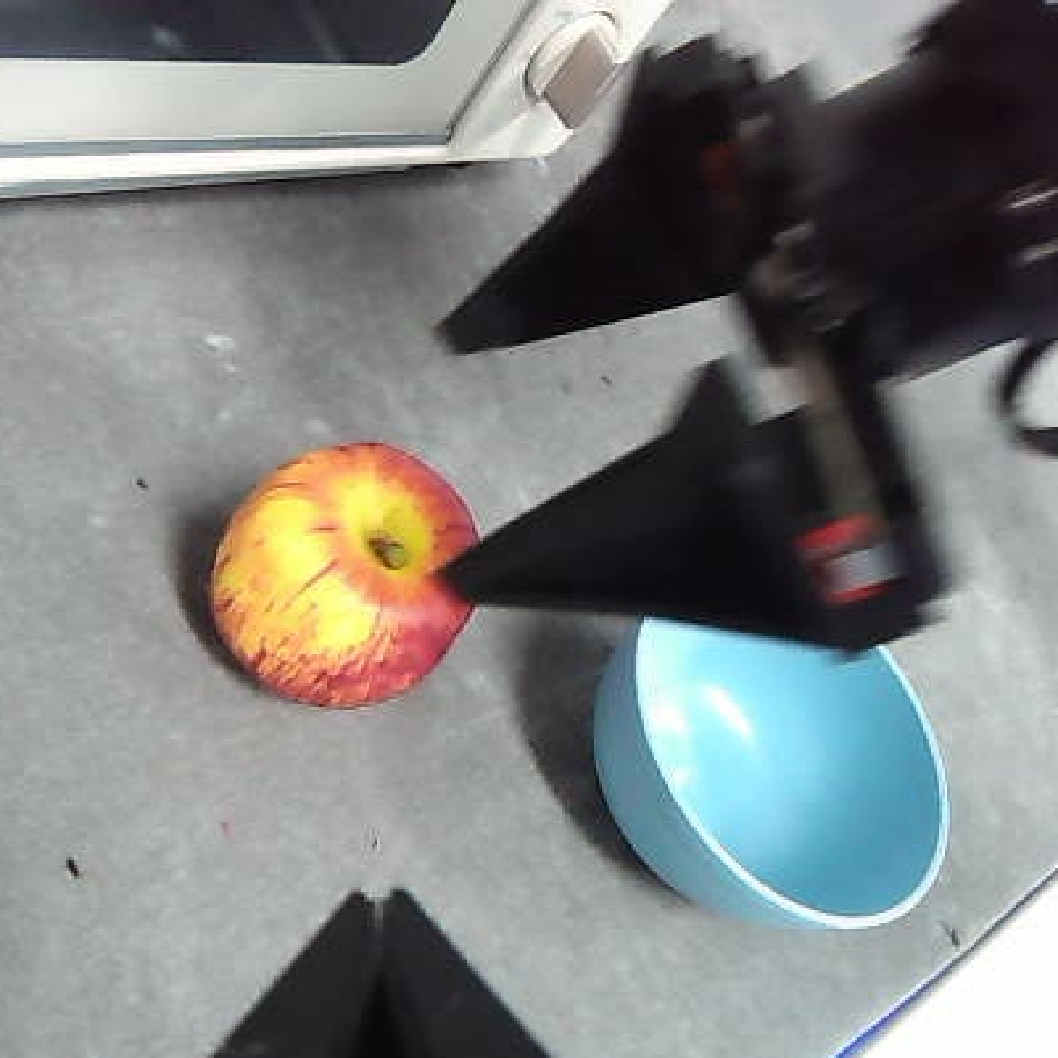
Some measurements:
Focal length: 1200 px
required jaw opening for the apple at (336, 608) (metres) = 0.068
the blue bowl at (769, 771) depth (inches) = 16.6
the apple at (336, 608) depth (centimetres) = 31.2
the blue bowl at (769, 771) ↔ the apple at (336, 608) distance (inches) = 7.6
